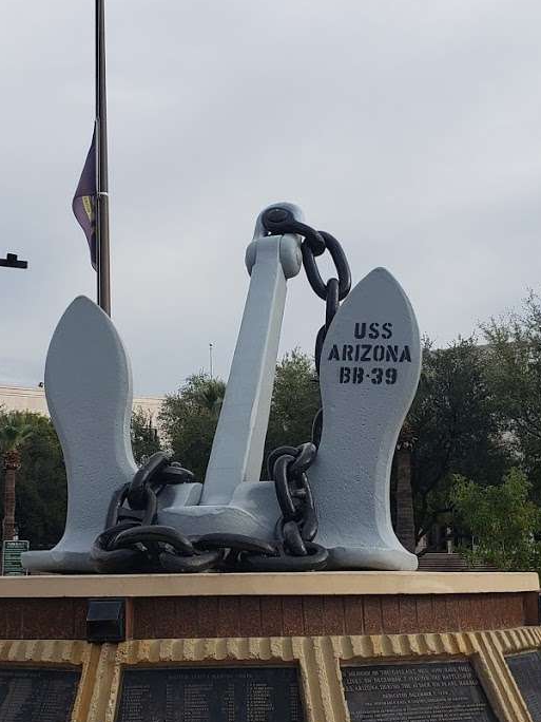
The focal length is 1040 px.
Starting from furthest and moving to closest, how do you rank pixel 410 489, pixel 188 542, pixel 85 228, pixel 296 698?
1. pixel 410 489
2. pixel 85 228
3. pixel 188 542
4. pixel 296 698

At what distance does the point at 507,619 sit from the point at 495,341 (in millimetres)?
26065

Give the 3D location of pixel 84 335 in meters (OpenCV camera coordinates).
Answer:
(-1.72, -0.23, 9.58)

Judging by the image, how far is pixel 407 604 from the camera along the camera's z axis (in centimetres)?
755

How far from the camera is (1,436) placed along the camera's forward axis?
40.0 metres

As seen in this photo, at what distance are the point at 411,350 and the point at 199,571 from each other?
2664 millimetres

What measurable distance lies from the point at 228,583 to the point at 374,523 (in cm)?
236

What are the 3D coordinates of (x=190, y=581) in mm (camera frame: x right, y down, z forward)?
(-553, 1517, 7061)

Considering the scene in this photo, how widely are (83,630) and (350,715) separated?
6.36 feet

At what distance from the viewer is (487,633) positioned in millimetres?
7937

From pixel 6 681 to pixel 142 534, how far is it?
5.18 feet

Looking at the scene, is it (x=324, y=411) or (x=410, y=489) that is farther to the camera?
(x=410, y=489)

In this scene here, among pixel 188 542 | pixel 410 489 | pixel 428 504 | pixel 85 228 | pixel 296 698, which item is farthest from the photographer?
pixel 428 504

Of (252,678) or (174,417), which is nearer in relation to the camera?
(252,678)

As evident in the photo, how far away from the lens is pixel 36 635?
735 centimetres

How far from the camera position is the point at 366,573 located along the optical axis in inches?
290

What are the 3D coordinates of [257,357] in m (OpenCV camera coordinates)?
(-0.13, -0.03, 10.38)

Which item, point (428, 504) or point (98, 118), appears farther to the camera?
point (428, 504)

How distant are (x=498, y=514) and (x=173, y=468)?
55.7ft

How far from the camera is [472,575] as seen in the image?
813cm

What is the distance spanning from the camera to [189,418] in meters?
38.5

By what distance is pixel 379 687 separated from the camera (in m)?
7.08

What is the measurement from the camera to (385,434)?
9161 mm
